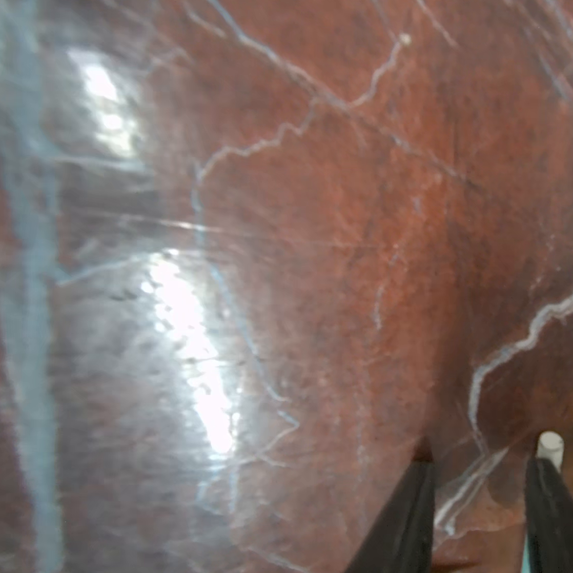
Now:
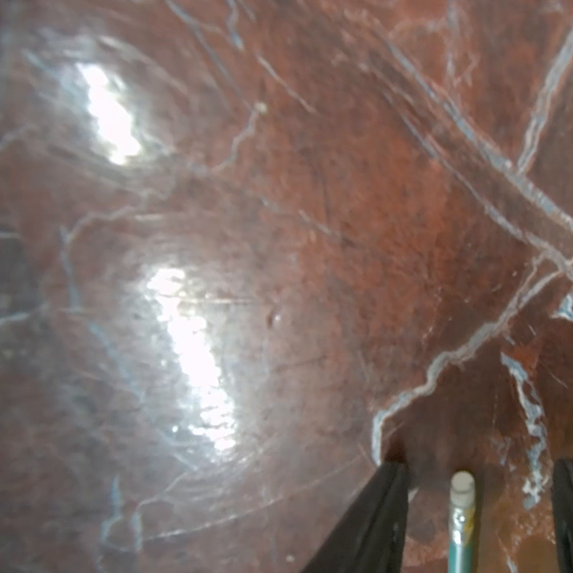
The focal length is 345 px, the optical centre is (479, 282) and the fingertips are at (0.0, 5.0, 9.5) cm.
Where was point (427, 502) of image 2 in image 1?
[514, 462]
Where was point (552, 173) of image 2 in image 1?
out of view
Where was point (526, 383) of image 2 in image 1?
out of view
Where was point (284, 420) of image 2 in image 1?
[388, 374]
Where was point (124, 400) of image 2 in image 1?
[236, 351]
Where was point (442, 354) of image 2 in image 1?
[546, 307]
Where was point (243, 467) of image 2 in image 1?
[343, 425]
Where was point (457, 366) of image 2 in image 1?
[559, 319]
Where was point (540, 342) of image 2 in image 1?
out of view
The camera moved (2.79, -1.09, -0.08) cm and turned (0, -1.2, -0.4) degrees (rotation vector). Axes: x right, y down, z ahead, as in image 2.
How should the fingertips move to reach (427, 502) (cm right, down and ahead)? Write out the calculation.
In image 1: (514, 462)
Lens distortion: small
Without the rotation = (514, 462) rotated by (0, 1.2, 0.4) degrees = (520, 463)
Parallax in x = 520 - 427 = 93 px
Pixels from centre = 520 - 479 = 41 px
Depth = (focal length · move right - pixels from centre · move ahead) / parallax = (345 · 2.79 - 41 · (-0.08)) / 93 = (962.55 - (-3.28)) / 93 = 965.83 / 93 = 10.4 cm
Right of the camera ≈ -1.6 cm
Down from the camera ≈ 6.2 cm
From the fingertips = (right, down, depth) - fingertips = (-1.6, 6.2, 10.4) - (0.0, 5.0, 9.5) = (-1.6, 1.2, 0.9) cm
Would closing now pinch that exact spot? maybe
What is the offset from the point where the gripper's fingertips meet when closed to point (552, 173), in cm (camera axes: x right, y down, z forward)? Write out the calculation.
In image 1: out of view, so can't triangulate
Depth by eye ≈ 7.5 cm
Right of the camera ≈ 1.6 cm
Down from the camera ≈ -2.2 cm
From the fingertips = (right, down, depth) - fingertips = (1.6, -2.2, 7.5) - (0.0, 5.0, 9.5) = (1.6, -7.2, -2.0) cm
Would closing now pinch that exact spot? no
